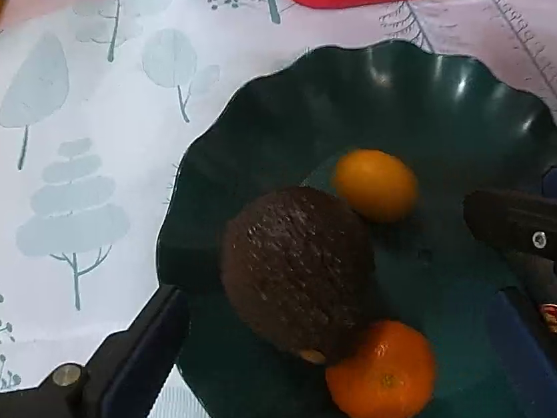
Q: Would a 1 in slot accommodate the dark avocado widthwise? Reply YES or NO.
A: NO
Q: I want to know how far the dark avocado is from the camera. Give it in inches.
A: ~5.4 in
